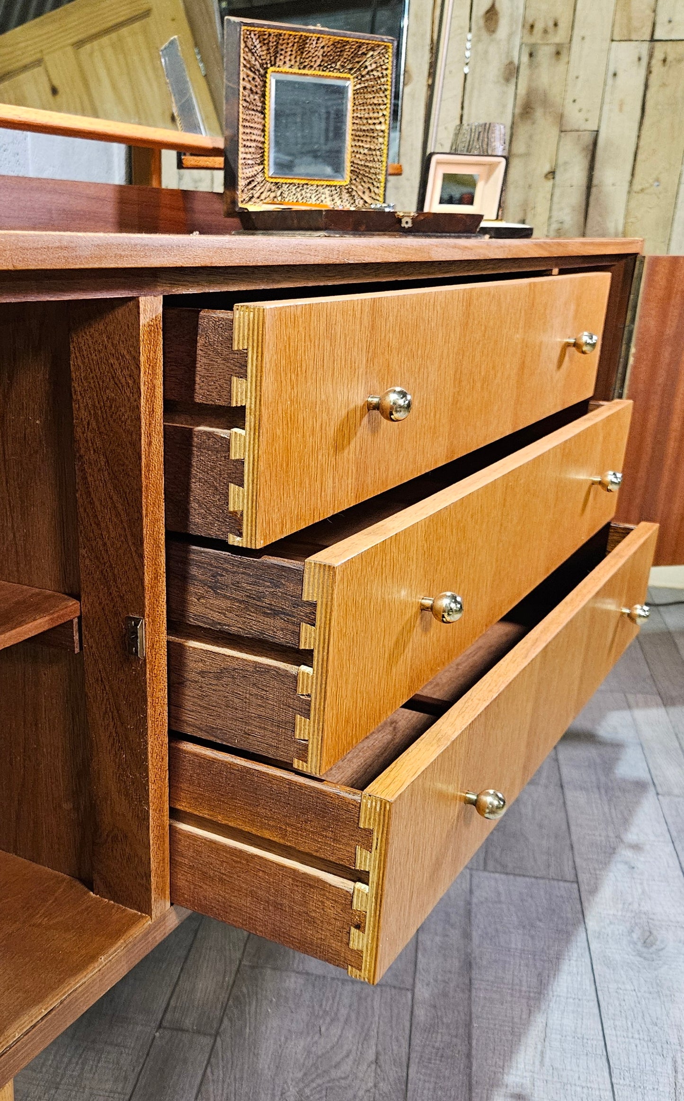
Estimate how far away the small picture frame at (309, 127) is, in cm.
84.4
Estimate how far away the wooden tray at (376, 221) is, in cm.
77.0
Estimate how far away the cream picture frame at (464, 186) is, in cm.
122.7
